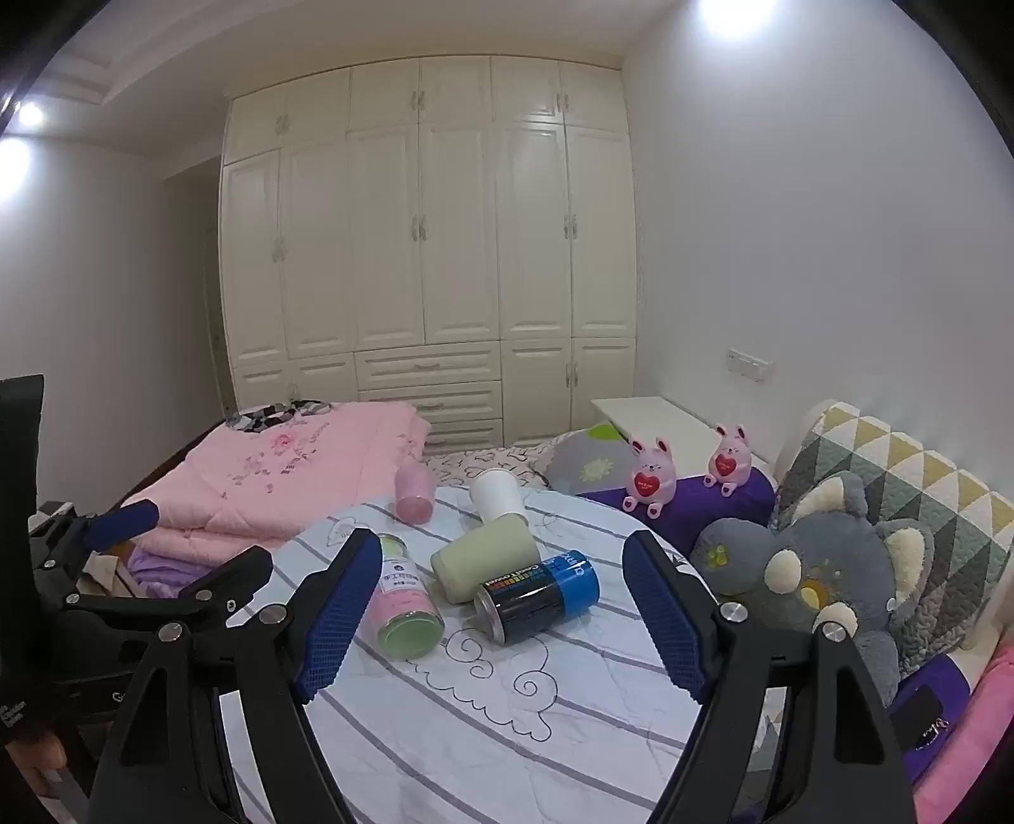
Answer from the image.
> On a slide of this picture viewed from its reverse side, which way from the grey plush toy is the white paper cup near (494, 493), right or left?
right
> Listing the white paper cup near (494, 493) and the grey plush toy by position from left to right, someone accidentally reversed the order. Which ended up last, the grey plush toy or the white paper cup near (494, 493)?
the white paper cup
